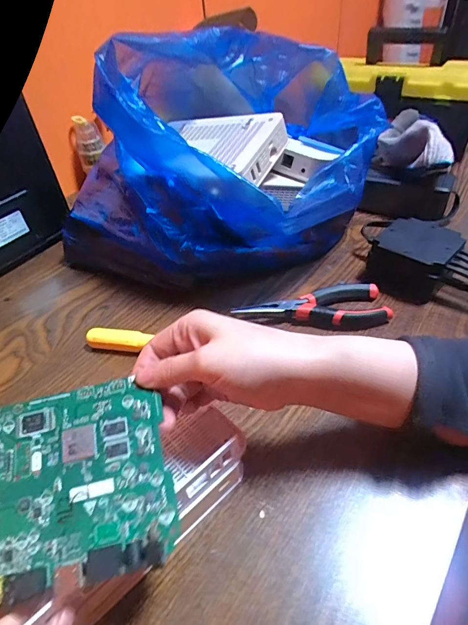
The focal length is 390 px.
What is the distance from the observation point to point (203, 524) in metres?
0.27

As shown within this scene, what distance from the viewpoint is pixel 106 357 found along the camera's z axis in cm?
39.3

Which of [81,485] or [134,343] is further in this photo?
[134,343]

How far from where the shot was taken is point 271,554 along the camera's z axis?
258 mm

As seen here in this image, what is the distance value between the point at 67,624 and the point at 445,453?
262 millimetres

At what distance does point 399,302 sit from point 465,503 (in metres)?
0.20

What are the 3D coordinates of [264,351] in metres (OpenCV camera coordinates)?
(0.018, 0.023, 0.231)

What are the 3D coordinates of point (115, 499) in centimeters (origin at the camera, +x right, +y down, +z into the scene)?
(-6.8, 10.7, 22.3)

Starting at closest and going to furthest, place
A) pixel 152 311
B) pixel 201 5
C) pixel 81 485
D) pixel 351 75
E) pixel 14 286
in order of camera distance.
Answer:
pixel 81 485 < pixel 152 311 < pixel 14 286 < pixel 351 75 < pixel 201 5

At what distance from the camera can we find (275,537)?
265 mm

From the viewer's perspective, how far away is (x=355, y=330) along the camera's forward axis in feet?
1.30

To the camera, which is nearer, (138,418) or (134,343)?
(138,418)

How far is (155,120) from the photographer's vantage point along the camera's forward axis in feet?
1.31

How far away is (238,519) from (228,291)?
23.8cm

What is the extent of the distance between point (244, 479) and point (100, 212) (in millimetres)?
343

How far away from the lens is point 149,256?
1.444 ft

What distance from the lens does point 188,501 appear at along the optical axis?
254 mm

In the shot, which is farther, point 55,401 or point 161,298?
point 161,298

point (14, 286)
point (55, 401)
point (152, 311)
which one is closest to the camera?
point (55, 401)

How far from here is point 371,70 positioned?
55.2cm

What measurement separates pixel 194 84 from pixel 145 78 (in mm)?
72

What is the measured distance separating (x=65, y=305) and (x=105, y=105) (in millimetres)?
221

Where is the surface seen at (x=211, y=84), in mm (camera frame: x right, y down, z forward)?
(-29, -294, 505)
